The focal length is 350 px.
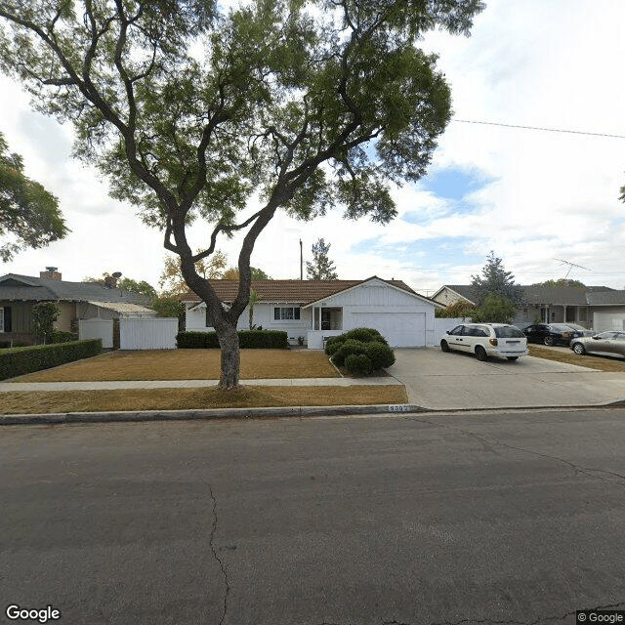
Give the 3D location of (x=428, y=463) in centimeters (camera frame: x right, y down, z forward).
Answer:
(160, 208, 486)

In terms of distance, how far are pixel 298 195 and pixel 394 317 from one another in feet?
39.4

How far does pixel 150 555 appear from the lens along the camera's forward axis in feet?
9.57

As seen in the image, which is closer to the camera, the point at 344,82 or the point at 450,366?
the point at 344,82

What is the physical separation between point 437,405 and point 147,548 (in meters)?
6.71

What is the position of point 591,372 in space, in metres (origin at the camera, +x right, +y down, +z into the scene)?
(9.56, 2.06, 12.05)

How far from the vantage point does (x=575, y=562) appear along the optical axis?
9.16 ft

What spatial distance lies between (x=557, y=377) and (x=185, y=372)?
487 inches

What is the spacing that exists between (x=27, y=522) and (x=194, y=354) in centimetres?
1464

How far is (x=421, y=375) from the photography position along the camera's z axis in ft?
38.8

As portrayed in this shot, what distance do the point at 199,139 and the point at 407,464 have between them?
34.0 ft

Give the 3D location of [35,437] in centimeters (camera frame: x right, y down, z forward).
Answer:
(-484, 219, 615)

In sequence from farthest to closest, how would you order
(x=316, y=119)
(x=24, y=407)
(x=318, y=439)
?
(x=316, y=119) → (x=24, y=407) → (x=318, y=439)

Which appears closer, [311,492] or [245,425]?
[311,492]

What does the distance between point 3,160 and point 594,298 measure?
4340 cm

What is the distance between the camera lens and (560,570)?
107 inches

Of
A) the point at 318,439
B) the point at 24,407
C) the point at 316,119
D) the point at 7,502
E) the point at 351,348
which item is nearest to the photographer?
the point at 7,502

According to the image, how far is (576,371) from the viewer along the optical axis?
40.3 feet

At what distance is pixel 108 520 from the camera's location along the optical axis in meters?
3.44

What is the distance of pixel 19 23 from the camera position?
820cm

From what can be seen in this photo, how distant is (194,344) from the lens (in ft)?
68.6

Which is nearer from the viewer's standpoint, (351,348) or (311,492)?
(311,492)

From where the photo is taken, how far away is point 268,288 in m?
26.7
